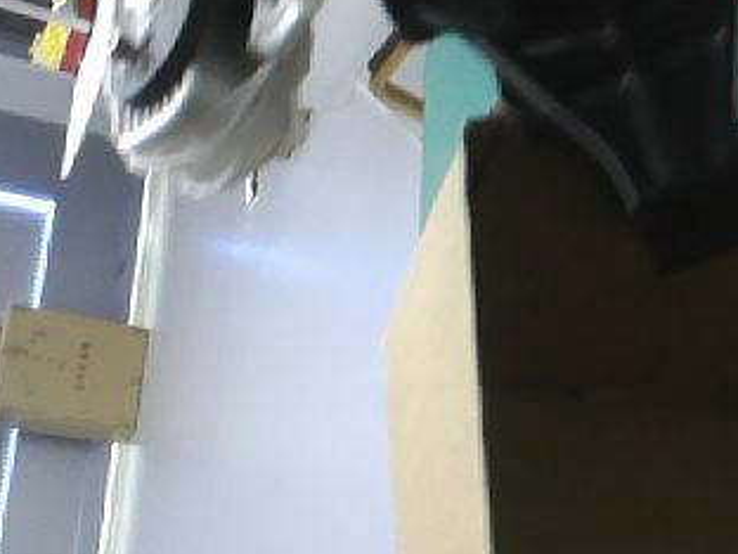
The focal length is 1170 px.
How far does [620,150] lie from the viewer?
0.245 meters

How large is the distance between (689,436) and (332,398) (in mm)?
2999

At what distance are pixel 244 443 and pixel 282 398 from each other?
0.370m

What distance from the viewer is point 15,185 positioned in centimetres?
593.6

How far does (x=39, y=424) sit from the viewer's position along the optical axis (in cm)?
557.5

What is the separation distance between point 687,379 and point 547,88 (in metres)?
0.130

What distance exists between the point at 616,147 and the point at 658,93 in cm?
1.4

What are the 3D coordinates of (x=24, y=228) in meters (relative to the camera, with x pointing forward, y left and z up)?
(5.882, 1.705, 0.238)

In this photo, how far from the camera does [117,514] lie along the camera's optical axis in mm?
5513

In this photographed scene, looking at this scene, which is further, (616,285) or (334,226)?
(334,226)

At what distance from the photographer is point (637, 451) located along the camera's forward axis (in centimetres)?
33.8

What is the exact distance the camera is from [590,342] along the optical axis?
1.055 feet

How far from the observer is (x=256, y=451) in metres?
3.881

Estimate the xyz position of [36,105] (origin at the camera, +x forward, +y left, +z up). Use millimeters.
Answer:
(5998, 1670, 861)

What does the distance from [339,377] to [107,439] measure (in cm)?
271.6

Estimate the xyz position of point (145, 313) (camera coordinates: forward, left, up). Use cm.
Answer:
(592.0, 112.5, -18.7)

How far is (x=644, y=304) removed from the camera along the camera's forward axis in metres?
0.312

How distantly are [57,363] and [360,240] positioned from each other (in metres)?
2.820

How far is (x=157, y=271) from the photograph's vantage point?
5879 mm
